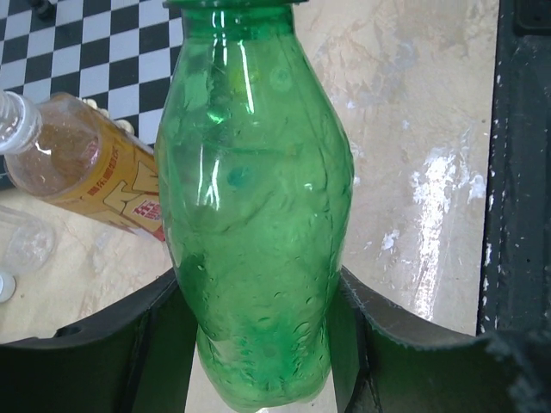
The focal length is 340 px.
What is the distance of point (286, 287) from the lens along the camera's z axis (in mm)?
89

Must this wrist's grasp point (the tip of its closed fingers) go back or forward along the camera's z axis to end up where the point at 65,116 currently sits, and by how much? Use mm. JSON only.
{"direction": "forward", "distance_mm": 35}

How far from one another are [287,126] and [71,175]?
16.0cm

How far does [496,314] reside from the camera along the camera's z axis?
0.821ft

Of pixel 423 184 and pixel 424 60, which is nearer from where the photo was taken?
pixel 423 184

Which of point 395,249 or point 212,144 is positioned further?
point 395,249

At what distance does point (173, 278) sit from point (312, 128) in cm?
7.0

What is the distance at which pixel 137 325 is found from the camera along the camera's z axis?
78mm

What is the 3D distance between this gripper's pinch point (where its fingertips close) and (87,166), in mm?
118

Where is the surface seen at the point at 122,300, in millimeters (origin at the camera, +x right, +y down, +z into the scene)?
(-45, 26, 96)

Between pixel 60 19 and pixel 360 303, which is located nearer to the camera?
pixel 360 303

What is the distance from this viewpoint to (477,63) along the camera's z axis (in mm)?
305

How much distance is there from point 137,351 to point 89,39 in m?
0.41

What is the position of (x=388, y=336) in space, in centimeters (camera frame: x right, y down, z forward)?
(2.1, 2.5, 6.6)

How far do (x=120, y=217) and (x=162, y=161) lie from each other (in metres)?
0.17

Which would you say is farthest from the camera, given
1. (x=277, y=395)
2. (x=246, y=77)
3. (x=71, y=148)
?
(x=71, y=148)

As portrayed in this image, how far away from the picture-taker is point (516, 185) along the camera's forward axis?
269 millimetres

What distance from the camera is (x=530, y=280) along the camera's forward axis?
0.821 ft

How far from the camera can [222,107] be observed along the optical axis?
73 mm

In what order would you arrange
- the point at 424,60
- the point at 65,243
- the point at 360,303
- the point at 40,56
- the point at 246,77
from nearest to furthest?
the point at 246,77, the point at 360,303, the point at 424,60, the point at 65,243, the point at 40,56

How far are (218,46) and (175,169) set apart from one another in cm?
2.9

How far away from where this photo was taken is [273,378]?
109mm

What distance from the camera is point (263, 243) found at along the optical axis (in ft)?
0.26

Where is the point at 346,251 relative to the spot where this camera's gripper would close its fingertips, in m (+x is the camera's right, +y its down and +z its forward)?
(0.064, 0.012, 0.137)

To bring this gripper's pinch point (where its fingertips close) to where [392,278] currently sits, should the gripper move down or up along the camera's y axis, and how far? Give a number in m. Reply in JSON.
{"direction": "down", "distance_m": 0.032}

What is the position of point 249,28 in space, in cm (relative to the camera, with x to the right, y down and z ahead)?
(-0.7, -3.7, 6.8)
